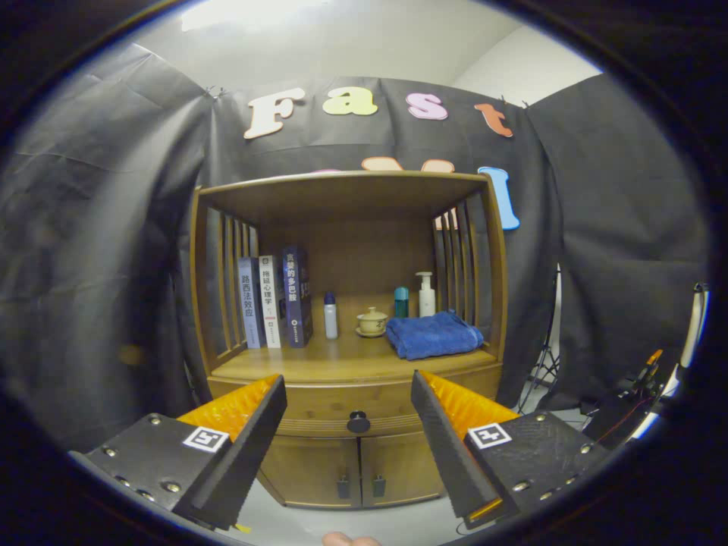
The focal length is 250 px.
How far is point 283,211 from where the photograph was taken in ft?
1.940

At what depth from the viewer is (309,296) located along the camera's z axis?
719 mm

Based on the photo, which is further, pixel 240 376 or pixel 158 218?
pixel 158 218

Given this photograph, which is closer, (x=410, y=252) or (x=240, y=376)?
(x=240, y=376)

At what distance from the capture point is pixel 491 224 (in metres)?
0.424

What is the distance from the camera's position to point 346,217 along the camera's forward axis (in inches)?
27.82

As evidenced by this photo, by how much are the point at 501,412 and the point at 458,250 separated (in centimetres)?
58.9

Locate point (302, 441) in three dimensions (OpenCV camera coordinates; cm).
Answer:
(-11.5, 37.3, 36.1)

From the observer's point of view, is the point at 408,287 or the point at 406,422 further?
the point at 408,287

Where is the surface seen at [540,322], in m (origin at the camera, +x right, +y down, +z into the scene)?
(0.840, 0.255, 0.937)

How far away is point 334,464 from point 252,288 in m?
0.509

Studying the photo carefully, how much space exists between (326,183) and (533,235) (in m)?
0.945

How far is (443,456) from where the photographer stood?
0.071 metres

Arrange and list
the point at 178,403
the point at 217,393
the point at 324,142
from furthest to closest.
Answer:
the point at 324,142
the point at 178,403
the point at 217,393

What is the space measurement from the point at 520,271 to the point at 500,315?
24.89 inches

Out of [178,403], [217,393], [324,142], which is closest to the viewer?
[217,393]

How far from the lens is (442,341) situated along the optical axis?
1.492 feet

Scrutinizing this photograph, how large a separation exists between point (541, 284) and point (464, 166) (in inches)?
26.92

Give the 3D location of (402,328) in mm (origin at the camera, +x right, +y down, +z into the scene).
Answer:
(86, 140, 533)

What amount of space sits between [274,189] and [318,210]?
0.607 ft

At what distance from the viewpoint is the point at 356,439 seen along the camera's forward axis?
1.206ft

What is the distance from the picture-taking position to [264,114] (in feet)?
2.681

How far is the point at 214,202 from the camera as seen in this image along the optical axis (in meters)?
0.437
